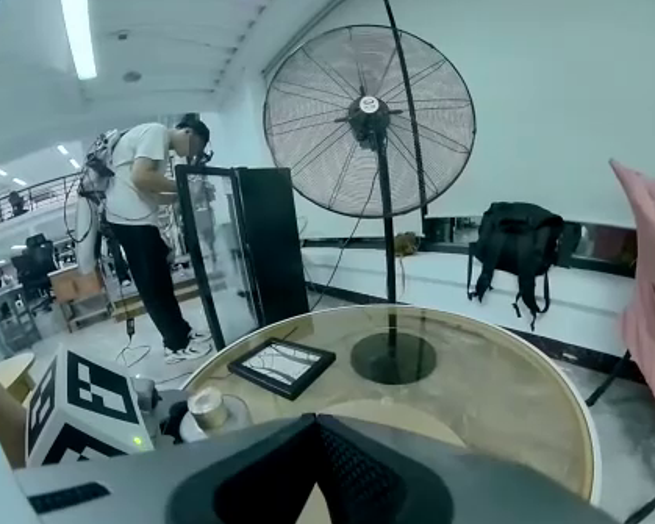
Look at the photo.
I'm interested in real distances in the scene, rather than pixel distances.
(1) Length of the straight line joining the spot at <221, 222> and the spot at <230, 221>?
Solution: 8 cm
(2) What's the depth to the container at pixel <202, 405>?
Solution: 17 cm
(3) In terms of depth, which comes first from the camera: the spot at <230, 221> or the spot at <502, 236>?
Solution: the spot at <502, 236>
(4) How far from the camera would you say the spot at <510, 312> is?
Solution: 100 cm
